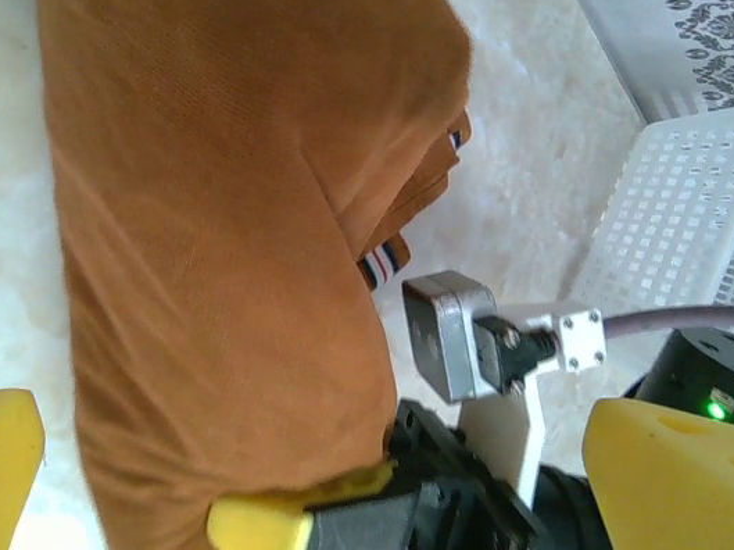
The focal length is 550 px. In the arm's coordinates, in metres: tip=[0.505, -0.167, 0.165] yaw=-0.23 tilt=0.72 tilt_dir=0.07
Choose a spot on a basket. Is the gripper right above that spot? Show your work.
Basket: pixel (677, 236)
Going straight down, the gripper lands at: (168, 312)
Error right in the picture ≈ 0.387 m
Error up in the picture ≈ -0.052 m (measured in the arm's xy plane; from this camera angle, the point appears above the landing spot)
Picture right, in the arm's axes = (cos(yaw), sin(yaw)) = (cos(-0.23), sin(-0.23)) = (0.974, -0.228)
Picture up, in the arm's axes = (-sin(yaw), cos(yaw)) = (0.228, 0.974)
Move = error right × picture right + error up × picture up = 0.387 × (0.974, -0.228) + (-0.052) × (0.228, 0.974) = (0.365, -0.139) m
Goal = tip + move = (0.505, -0.167) + (0.365, -0.139) = (0.870, -0.306) m
Length of the move = √(0.365² + (-0.139)²) = 0.391 m
Lined up (within 0.02 m)? 0.391 ≥ 0.02, so no
